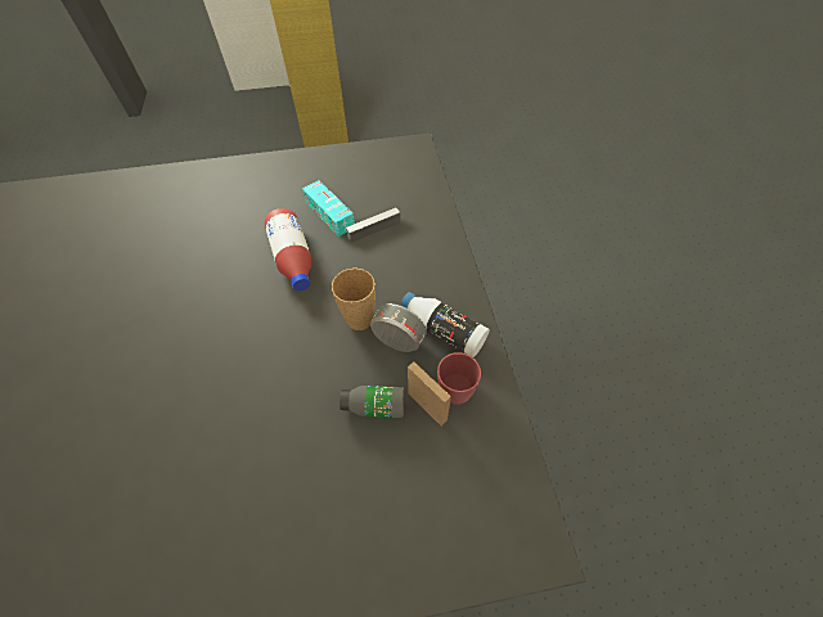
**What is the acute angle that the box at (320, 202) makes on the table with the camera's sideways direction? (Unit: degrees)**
approximately 52 degrees

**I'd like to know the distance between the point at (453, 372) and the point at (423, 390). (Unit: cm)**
approximately 9.5 centimeters

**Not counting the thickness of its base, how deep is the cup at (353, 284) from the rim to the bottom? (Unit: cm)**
approximately 9.4 centimeters

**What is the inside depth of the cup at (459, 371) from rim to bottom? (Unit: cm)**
approximately 5.6 centimeters

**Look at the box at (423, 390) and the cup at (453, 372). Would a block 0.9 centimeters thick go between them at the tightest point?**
yep

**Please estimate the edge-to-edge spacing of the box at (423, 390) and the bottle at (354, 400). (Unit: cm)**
approximately 0.6 centimeters

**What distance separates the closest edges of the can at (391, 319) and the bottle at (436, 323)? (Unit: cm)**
approximately 1.1 centimeters

